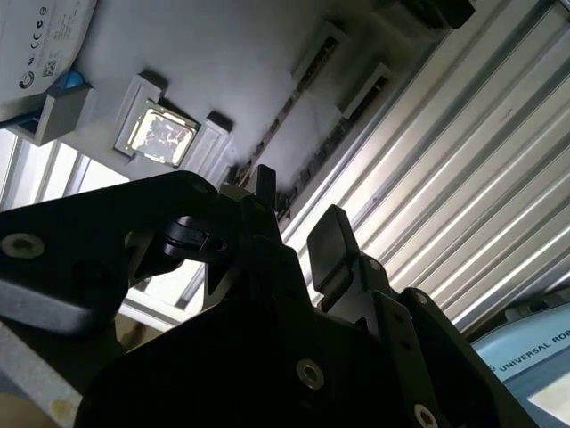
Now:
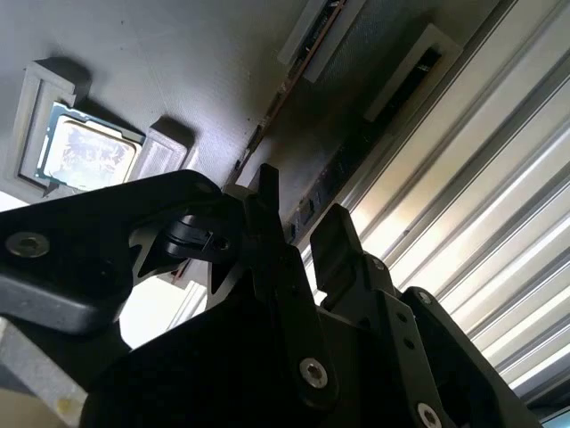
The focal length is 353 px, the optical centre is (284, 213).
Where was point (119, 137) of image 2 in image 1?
[183, 124]
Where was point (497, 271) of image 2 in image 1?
[439, 227]
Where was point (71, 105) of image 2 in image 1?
[156, 102]
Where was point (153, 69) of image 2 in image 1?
[209, 80]
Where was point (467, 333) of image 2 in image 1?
[420, 276]
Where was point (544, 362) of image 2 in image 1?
[477, 300]
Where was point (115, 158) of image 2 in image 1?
[179, 138]
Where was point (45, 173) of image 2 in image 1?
[133, 147]
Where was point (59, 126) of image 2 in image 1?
[147, 115]
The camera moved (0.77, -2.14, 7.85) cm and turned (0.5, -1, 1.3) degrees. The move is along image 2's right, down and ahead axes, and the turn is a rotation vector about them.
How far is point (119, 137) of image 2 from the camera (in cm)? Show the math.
In image 1: (183, 124)
Lens distortion: small
Without the rotation = (183, 124) rotated by (-0.5, 1, -1.3) degrees = (188, 130)
Disparity in x = 188 - 119 = 69 px
Pixels from centre = 188 - 284 = -96 px
Depth = (focal length * move right - pixels from centre * move ahead) / disparity = (353 * 0.77 - (-96) * 7.85) / 69 = (271.81 - (-753.6)) / 69 = 1025.41 / 69 = 14.9 cm
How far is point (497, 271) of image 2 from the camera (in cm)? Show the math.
In image 1: (439, 227)
Lens distortion: small
Without the rotation = (439, 227) rotated by (-0.5, 1, -1.3) degrees = (447, 227)
Disparity in x = 447 - 497 = -50 px
Pixels from centre = 447 - 284 = 163 px
Depth = (focal length * move right - pixels from centre * move ahead) / disparity = (353 * 0.77 - 163 * 7.85) / (-50) = (271.81 - 1279.55) / (-50) = -1007.74 / (-50) = 20.2 cm
